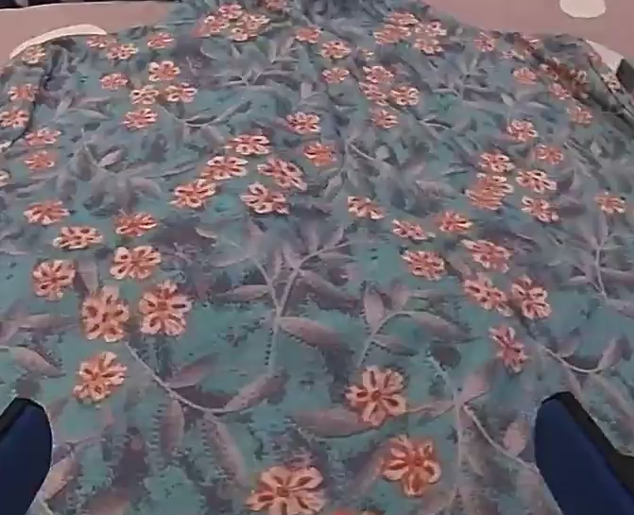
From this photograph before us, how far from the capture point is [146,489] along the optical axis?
0.492ft

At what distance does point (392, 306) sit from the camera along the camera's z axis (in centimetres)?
19.9

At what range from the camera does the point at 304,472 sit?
0.528 ft

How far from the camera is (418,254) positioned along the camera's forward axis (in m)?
0.223

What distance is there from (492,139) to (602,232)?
0.089 meters

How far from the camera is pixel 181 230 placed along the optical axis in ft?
0.725

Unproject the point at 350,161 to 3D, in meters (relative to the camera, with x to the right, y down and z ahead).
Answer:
(0.016, -0.048, 0.286)

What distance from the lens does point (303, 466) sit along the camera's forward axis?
16.2 centimetres

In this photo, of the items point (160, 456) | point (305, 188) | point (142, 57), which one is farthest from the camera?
point (142, 57)

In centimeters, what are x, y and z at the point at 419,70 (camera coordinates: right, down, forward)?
(6.7, -12.0, 35.9)

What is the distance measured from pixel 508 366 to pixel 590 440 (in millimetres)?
96

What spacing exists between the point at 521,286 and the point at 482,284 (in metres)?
0.018

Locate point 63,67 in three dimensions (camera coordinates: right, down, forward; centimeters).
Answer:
(-15.3, -11.5, 31.7)

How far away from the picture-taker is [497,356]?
0.625ft

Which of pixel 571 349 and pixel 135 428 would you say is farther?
pixel 571 349

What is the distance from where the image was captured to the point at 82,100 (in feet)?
0.994

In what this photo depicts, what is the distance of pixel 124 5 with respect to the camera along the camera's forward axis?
0.403 metres

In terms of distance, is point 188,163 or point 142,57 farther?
point 142,57

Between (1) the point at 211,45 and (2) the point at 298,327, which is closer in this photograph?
(2) the point at 298,327

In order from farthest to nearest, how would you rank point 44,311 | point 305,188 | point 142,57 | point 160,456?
point 142,57 > point 305,188 > point 44,311 > point 160,456

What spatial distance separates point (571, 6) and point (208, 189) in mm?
687

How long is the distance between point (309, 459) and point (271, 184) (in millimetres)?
128

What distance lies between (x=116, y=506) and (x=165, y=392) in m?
0.040
